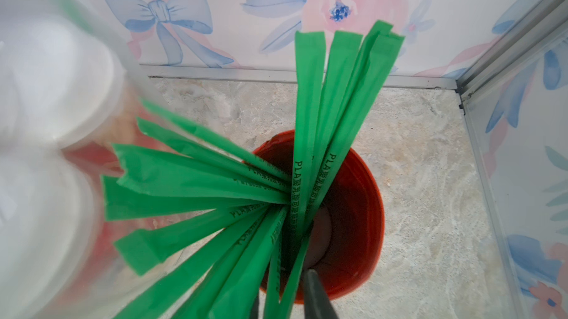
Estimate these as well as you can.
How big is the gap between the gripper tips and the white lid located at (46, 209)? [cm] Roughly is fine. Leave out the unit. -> 13
